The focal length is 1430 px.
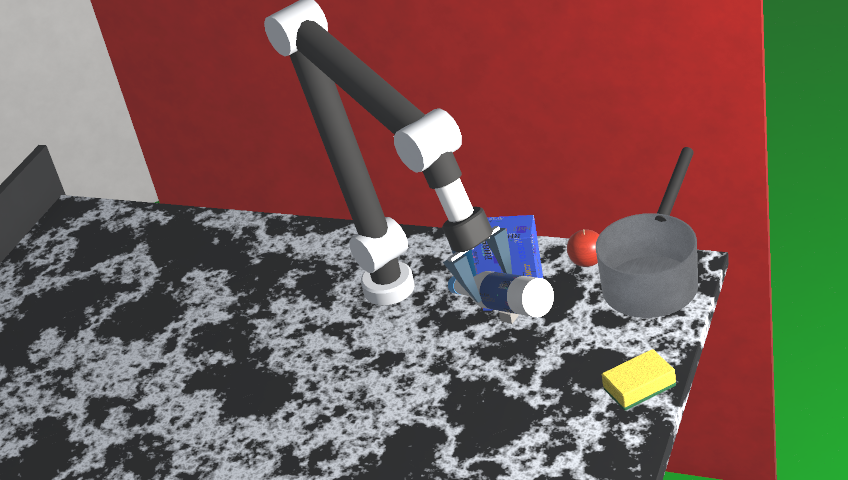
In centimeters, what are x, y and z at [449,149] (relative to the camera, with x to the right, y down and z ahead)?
(3.9, -13.8, 217.7)

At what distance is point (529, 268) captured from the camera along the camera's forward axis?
2.420 metres

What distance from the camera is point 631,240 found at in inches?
98.69

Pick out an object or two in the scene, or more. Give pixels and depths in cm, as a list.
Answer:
- sponge (638, 379): 224.1 cm
- bottle (510, 293): 218.3 cm

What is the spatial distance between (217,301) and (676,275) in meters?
0.850

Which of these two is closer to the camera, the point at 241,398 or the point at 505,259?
the point at 505,259

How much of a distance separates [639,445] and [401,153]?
1.888 feet

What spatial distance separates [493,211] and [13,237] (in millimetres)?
1000

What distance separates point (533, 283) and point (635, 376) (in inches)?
9.37

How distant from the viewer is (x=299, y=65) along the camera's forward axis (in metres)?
2.352

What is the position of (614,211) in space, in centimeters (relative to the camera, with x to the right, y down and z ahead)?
(39.5, -5.9, 295.8)

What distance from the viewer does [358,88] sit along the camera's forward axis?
2.234 metres

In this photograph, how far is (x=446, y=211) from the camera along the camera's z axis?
2.213 m

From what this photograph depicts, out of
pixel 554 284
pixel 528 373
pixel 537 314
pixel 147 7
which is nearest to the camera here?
pixel 537 314

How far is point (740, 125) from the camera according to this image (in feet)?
8.933

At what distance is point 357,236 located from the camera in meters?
2.493

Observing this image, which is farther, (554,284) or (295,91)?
(295,91)

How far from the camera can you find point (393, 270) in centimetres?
253.1
